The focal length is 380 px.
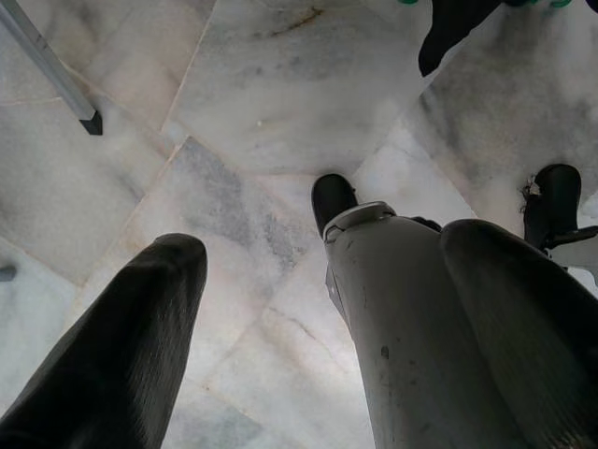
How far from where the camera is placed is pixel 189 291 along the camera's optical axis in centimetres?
8.5

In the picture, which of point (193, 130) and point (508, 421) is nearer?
point (508, 421)

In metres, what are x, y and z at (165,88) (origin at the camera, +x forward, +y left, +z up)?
(0.583, 0.212, 0.208)

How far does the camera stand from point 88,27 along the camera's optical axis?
568 mm

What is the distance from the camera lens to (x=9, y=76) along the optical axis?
586 mm

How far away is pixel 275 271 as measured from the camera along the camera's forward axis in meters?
0.628

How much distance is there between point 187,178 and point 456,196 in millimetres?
430

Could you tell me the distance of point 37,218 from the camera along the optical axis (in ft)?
2.071

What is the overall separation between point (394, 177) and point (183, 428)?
59.3 cm

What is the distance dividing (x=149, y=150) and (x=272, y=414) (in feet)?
1.657

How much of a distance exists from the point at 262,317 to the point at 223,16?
47.9 centimetres

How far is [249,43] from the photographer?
1.866ft

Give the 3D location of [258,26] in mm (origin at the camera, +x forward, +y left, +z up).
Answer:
(564, 67, 294)

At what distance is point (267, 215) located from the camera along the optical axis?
0.613 m

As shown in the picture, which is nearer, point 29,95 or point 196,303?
point 196,303

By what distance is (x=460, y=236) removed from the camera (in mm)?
97

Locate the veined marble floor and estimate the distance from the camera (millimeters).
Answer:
(263, 123), 589 millimeters
